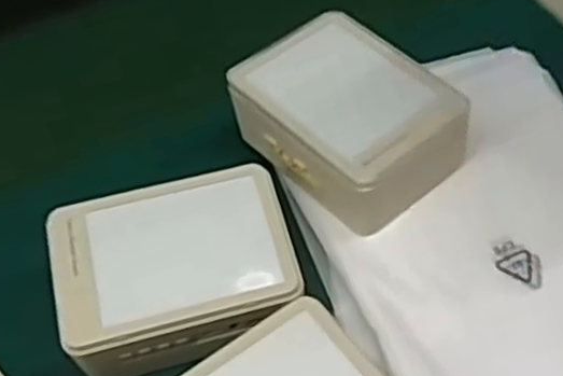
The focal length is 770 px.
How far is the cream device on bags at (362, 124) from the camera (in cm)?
53.5
